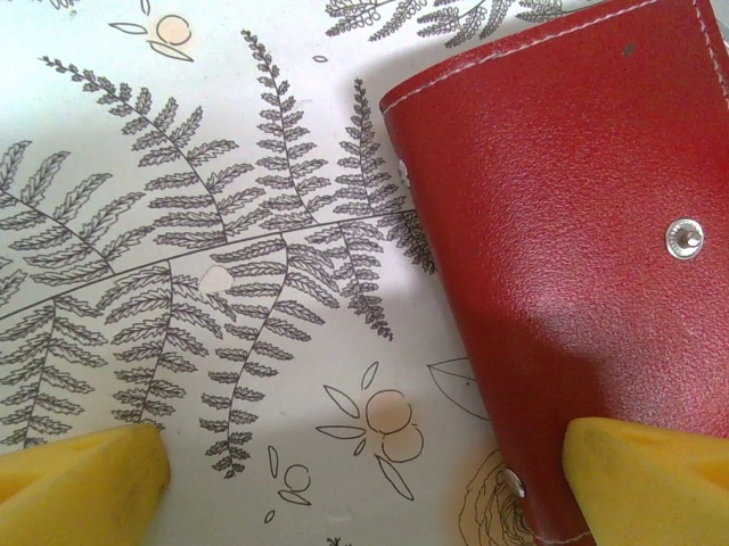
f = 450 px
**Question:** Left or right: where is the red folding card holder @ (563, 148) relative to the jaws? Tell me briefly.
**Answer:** My answer: right.

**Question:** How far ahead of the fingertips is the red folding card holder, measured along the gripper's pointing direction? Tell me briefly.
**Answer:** 2.3 centimetres ahead.

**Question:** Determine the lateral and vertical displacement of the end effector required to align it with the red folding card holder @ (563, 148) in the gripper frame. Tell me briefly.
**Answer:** Move 3.8 centimetres to the right and 5.6 centimetres up.

